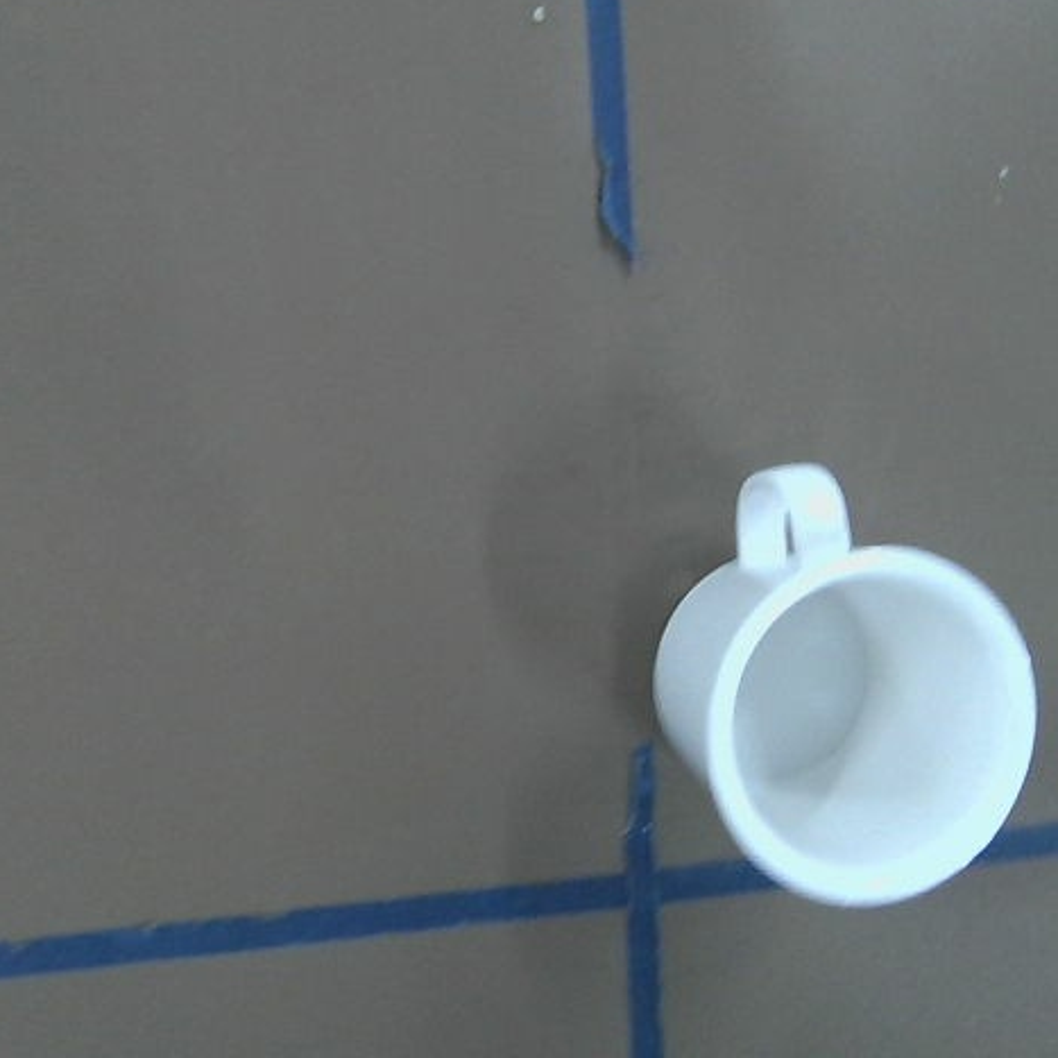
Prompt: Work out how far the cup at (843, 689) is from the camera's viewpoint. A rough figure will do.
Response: 31 centimetres.

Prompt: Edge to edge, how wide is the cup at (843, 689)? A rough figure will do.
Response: 10 centimetres.

